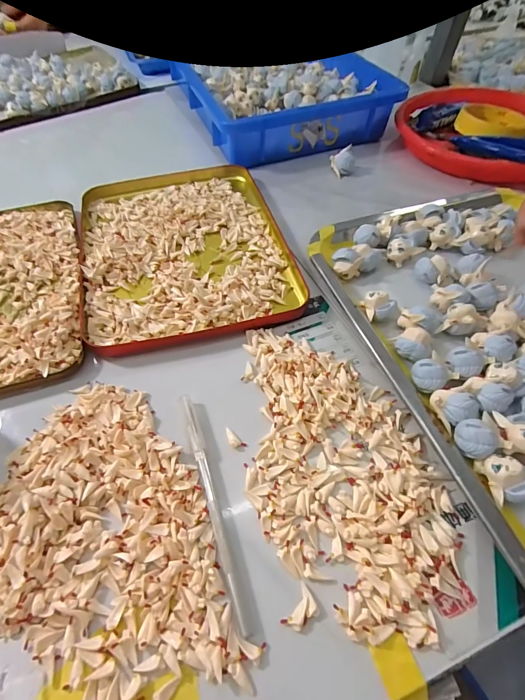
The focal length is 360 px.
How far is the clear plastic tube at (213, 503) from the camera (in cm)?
22.8
